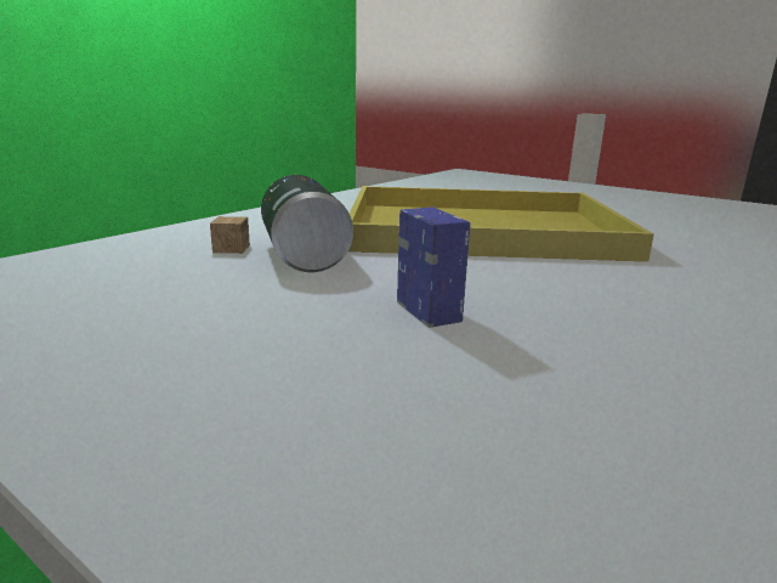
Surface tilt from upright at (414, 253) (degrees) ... 0 degrees
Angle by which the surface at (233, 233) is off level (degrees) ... 90 degrees
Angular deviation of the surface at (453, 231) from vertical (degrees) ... 0 degrees
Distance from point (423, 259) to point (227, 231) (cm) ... 25 centimetres
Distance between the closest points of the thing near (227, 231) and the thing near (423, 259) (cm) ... 20 centimetres
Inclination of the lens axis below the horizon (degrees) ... 20 degrees
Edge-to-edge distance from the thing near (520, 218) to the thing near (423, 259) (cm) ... 13 centimetres
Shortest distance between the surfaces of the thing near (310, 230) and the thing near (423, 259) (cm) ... 9 centimetres
